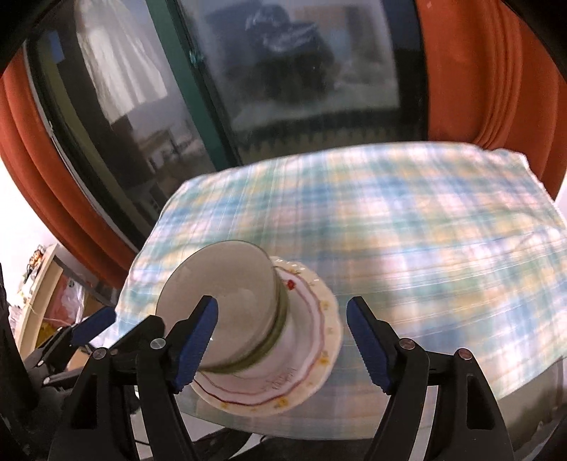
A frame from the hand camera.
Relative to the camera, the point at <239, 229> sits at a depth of 417 mm.
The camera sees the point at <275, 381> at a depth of 189 mm.
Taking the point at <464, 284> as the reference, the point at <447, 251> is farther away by 41 mm.
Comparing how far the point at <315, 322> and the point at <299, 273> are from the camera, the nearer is the point at <315, 322>.
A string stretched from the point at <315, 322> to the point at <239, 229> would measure 256 mm.
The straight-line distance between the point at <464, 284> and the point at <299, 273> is 250 mm.
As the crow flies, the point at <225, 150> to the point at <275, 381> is 707 mm.
